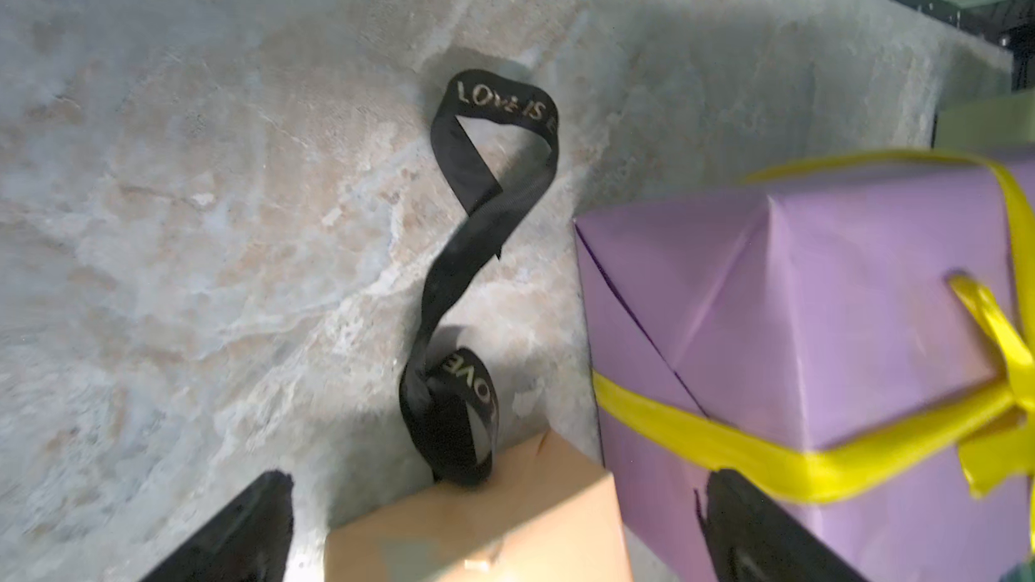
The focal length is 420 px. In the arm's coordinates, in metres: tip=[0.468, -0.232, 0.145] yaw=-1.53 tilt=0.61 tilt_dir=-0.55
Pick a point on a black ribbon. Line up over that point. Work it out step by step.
Black ribbon: at (445, 394)
Spot straight below the gripper: (406, 361)
Gap right in the image ≈ 0.018 m
Gap up in the image ≈ -0.016 m
Image right, in the arm's axes = (cos(yaw), sin(yaw)) = (cos(-1.53), sin(-1.53)) = (0.041, -0.999)
Image up, in the arm's axes = (-sin(yaw), cos(yaw)) = (0.999, 0.041)
Move = gap right × image right + gap up × image up = 0.018 × (0.041, -0.999) + (-0.016) × (0.999, 0.041) = (-0.015, -0.019) m
Target = tip + move = (0.468, -0.232) + (-0.015, -0.019) = (0.453, -0.251) m
Distance to move = √((-0.015)² + (-0.019)²) = 0.024 m
Lined up before moving (within 0.02 m)? 0.024 ≥ 0.02, so no
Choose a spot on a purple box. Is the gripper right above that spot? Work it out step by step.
Purple box: at (775, 311)
Spot straight below the gripper: (406, 361)
Gap right in the image ≈ 0.101 m
Gap up in the image ≈ 0.032 m
Image right, in the arm's axes = (cos(yaw), sin(yaw)) = (cos(-1.53), sin(-1.53)) = (0.041, -0.999)
Image up, in the arm's axes = (-sin(yaw), cos(yaw)) = (0.999, 0.041)
Move = gap right × image right + gap up × image up = 0.101 × (0.041, -0.999) + 0.032 × (0.999, 0.041) = (0.036, -0.100) m
Target = tip + move = (0.468, -0.232) + (0.036, -0.100) = (0.504, -0.332) m
Distance to move = √(0.036² + (-0.100)²) = 0.106 m
Lined up (within 0.02 m)? 0.106 ≥ 0.02, so no
